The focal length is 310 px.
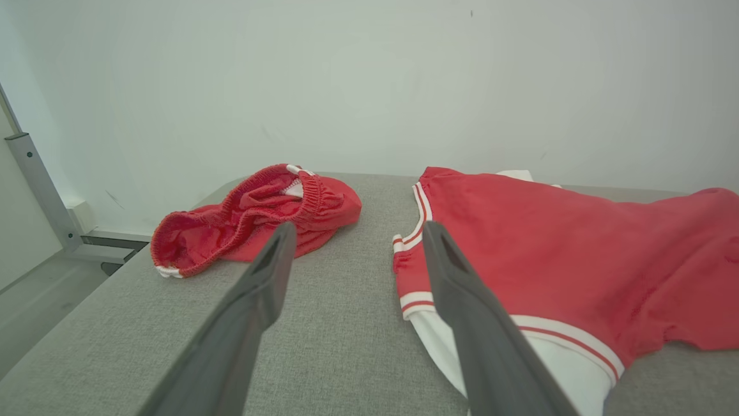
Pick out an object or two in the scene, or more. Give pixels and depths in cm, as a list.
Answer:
- shirt (573, 254): 29.3 cm

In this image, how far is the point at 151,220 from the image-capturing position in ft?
2.666

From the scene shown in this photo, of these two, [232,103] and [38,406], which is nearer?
[38,406]

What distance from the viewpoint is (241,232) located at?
295mm

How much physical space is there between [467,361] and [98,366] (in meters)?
0.279

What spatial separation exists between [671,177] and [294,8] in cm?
82.5

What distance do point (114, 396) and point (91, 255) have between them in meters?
0.805

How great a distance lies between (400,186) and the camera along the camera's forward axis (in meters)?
0.461

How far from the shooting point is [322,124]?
0.664 meters

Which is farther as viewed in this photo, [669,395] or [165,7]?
[165,7]

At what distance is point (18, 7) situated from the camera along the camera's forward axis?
0.608 m

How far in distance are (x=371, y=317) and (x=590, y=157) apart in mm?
630

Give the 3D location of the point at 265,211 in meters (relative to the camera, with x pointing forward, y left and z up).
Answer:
(0.284, 0.096, -0.003)

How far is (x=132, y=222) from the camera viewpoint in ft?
2.696

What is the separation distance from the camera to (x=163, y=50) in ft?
2.058

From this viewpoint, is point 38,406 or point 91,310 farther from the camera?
point 91,310

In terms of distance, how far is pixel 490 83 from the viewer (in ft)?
1.989

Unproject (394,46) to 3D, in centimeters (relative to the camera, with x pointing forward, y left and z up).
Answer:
(59.4, -4.5, 30.0)
